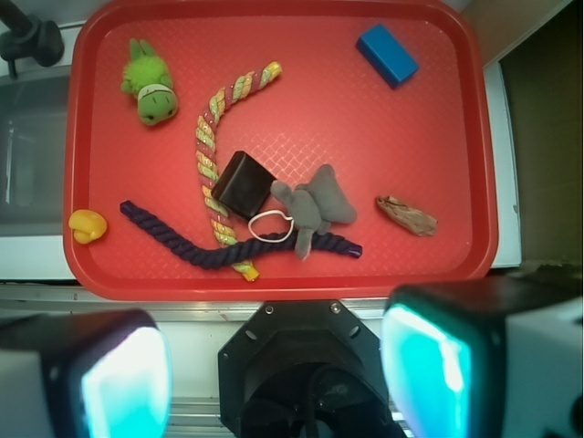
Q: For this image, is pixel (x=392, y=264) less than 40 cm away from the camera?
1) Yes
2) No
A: 1) Yes
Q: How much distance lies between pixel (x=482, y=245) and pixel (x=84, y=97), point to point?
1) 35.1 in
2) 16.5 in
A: 2) 16.5 in
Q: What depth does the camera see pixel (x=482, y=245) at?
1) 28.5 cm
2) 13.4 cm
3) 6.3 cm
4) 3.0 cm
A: 1) 28.5 cm
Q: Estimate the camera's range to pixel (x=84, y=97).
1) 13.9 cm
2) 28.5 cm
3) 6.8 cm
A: 2) 28.5 cm
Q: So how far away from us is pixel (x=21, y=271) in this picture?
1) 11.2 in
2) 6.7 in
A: 1) 11.2 in
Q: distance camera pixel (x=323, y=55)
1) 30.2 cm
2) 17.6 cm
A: 1) 30.2 cm
